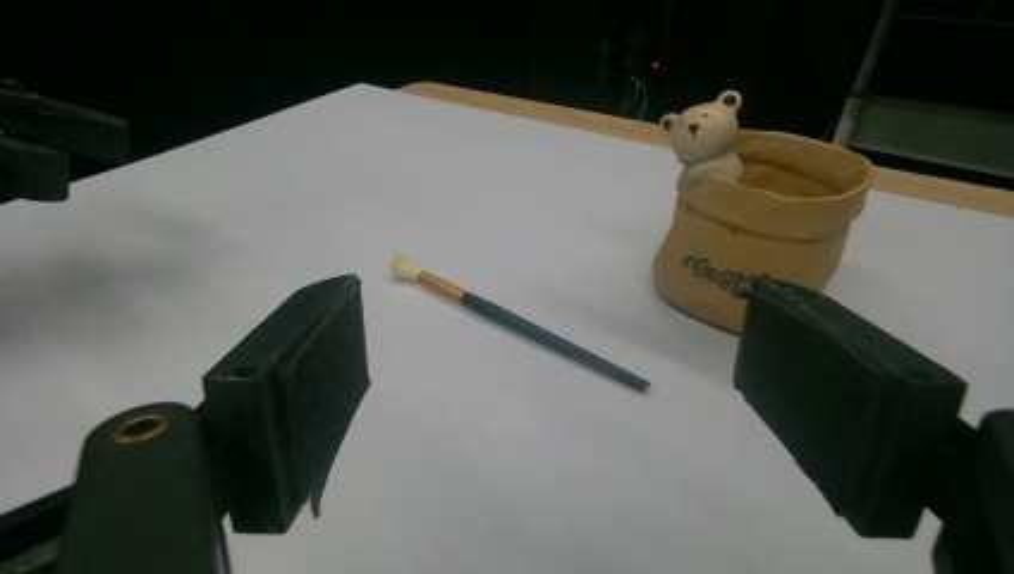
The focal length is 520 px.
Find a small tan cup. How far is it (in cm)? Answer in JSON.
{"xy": [761, 223], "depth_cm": 21.5}
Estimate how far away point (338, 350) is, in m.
0.083
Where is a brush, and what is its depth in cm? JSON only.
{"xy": [407, 269], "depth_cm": 30.3}
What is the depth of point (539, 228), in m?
0.347
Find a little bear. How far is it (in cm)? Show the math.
Location: (701, 130)
Opposite edges: (699, 105), (711, 174)
Span in pixels = √((711 - 699)² + (174 - 105)²) = 70 px
Physical span ≈ 2.9 cm
Distance = focal length · physical span / span in pixels = 520 · 2.9 / 70 = 21.5 cm
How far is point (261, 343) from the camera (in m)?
0.071
